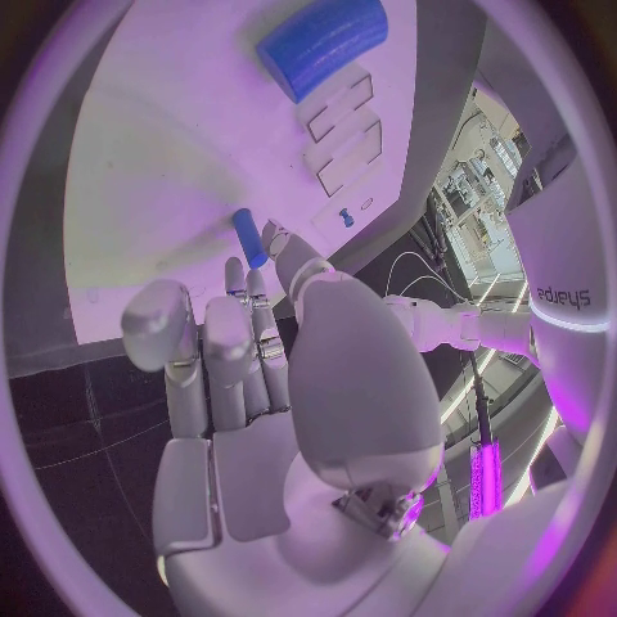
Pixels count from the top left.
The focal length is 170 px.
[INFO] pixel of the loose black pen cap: Not in this picture
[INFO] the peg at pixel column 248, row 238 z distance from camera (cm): 12.5
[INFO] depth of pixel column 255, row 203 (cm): 14.3
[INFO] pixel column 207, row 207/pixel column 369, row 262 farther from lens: pixel column 369, row 262
